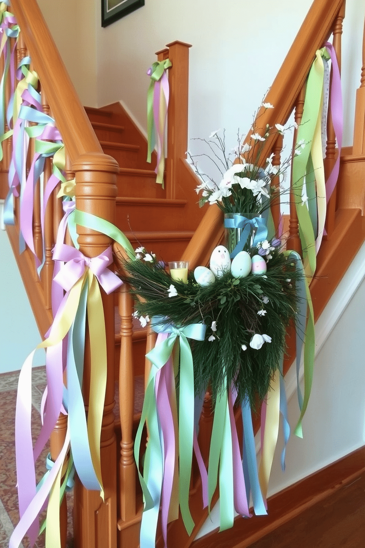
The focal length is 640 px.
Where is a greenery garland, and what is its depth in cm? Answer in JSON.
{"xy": [225, 320], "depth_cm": 133.5}
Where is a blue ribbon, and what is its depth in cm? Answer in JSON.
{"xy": [251, 459], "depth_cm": 150.8}
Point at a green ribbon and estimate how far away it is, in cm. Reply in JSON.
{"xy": [304, 158], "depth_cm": 167.6}
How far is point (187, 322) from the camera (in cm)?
134.4
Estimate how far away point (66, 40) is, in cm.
356.6
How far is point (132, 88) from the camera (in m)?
3.26
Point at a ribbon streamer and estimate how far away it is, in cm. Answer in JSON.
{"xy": [157, 114], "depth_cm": 260.2}
